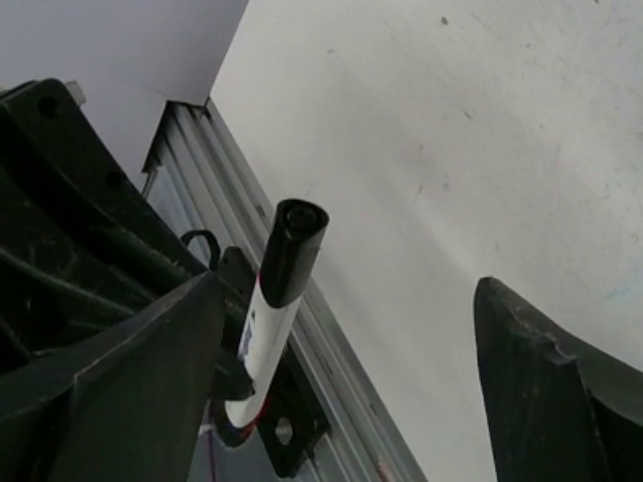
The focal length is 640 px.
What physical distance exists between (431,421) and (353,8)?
297 millimetres

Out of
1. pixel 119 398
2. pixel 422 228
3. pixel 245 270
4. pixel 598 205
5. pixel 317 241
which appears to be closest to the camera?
pixel 119 398

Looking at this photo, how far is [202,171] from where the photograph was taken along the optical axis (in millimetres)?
667

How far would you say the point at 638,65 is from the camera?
0.283 meters

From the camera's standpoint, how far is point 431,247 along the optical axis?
386mm

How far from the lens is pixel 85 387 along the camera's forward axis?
88 millimetres

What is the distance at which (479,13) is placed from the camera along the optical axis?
0.366 metres

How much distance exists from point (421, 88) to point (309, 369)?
225 mm

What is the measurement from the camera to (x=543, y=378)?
0.092 metres

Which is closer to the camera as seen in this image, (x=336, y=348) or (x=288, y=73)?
(x=336, y=348)

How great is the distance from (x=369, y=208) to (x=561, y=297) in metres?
0.162

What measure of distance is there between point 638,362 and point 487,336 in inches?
7.14

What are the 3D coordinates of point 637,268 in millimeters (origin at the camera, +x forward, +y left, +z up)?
(279, -144, -13)

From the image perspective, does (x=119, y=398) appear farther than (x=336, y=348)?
No

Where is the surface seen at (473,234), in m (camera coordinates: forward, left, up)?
(0.360, -0.087, 0.004)

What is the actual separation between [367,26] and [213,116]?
0.271m

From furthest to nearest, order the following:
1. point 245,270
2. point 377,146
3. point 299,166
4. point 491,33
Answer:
1. point 245,270
2. point 299,166
3. point 377,146
4. point 491,33

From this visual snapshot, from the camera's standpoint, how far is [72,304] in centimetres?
21.6

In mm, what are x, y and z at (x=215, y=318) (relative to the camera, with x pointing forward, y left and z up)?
(153, 25, -18)

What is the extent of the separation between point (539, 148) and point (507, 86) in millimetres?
44

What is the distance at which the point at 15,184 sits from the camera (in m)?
0.204

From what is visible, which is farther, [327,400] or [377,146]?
[327,400]

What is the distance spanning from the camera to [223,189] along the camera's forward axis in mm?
630
